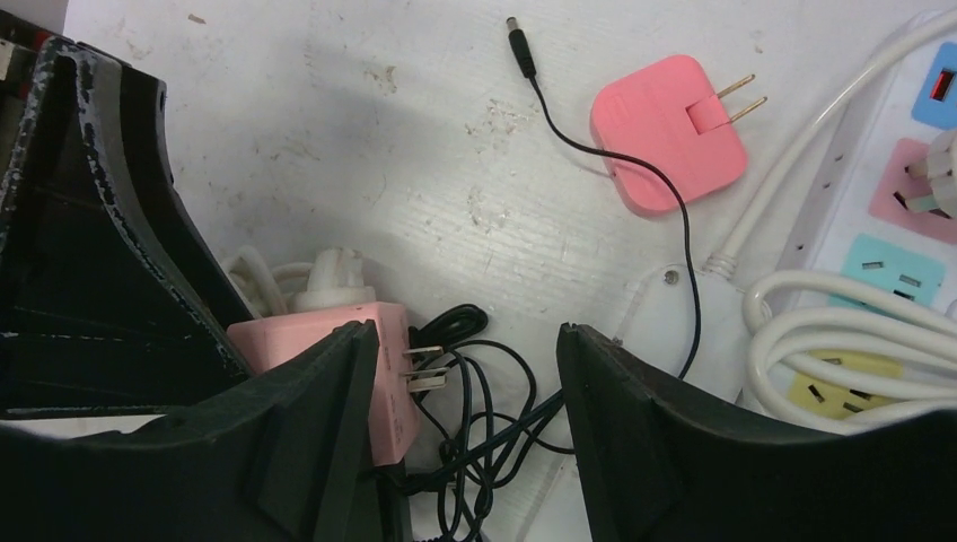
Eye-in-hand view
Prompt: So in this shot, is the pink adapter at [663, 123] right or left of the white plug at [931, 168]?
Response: left

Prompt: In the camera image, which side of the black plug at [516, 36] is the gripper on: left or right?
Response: left

